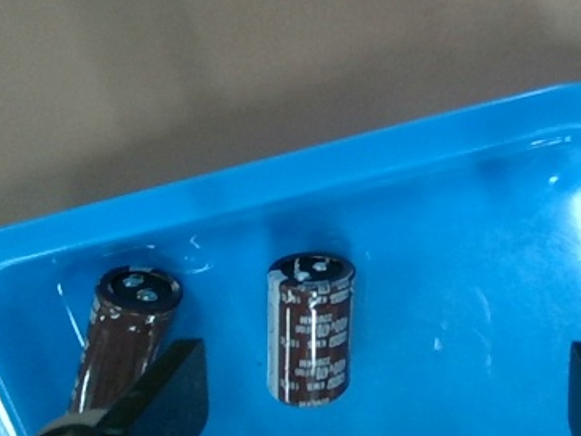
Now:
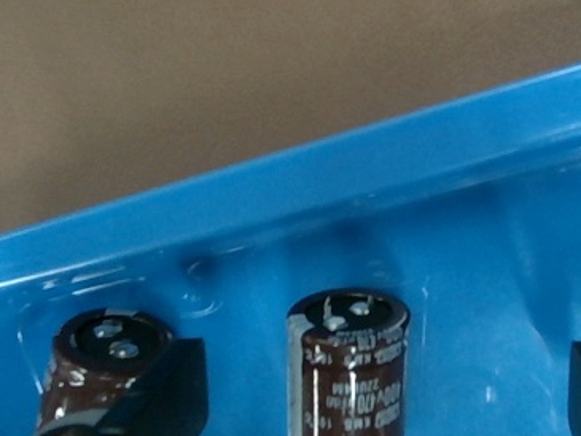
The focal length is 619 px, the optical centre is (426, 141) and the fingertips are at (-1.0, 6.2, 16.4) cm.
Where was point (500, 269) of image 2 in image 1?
[418, 239]
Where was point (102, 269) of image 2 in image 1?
[123, 240]
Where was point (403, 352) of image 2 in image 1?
[350, 296]
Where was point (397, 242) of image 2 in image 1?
[347, 220]
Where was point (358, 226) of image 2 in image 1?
[319, 209]
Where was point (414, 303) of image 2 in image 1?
[360, 263]
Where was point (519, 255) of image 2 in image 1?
[432, 229]
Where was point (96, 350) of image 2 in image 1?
[127, 295]
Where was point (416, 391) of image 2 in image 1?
[359, 323]
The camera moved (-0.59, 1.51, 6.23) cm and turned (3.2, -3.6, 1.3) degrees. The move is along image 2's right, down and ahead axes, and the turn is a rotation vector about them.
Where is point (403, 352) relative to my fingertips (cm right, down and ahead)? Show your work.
Same point in image 1: (350, 296)
Lens distortion: small
Corrected for the turn = (350, 296) rotated by (-3.2, 3.6, -1.3) degrees = (392, 334)
Parallax in y = 334 - 352 = -18 px
Pixels from centre = 334 - 141 = 193 px
Depth = (focal length * move down - pixels from centre * move ahead) / parallax = (619 * 1.51 - 193 * 6.23) / (-18) = (934.69 - 1202.39) / (-18) = -267.7 / (-18) = 14.9 cm
Right of the camera = (x - centre x) * depth / focal length = (403 - 426) * 14.9 / 619 = -0.6 cm
Down from the camera = (y - centre y) * depth / focal length = (352 - 141) * 14.9 / 619 = 5.1 cm
Offset = (right, down, depth) - fingertips = (-0.6, 5.1, 14.9) - (-1.0, 6.2, 16.4) = (0.4, -1.1, -1.5) cm
Between the fingers? maybe
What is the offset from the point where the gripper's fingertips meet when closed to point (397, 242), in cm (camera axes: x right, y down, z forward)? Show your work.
Same point in image 1: (347, 220)
Lens distortion: small
Corrected for the turn = (347, 220) rotated by (-3.2, 3.6, -1.3) degrees = (388, 256)
Parallax in y = 256 - 242 = 14 px
Pixels from centre = 256 - 141 = 115 px
Depth = (focal length * move down - pixels from centre * move ahead) / parallax = (619 * 1.51 - 115 * 6.23) / 14 = (934.69 - 716.45) / 14 = 218.24 / 14 = 15.6 cm
Right of the camera = (x - centre x) * depth / focal length = (397 - 426) * 15.6 / 619 = -0.7 cm
Down from the camera = (y - centre y) * depth / focal length = (242 - 141) * 15.6 / 619 = 2.5 cm
Offset = (right, down, depth) - fingertips = (-0.7, 2.5, 15.6) - (-1.0, 6.2, 16.4) = (0.3, -3.7, -0.8) cm
Between the fingers? no
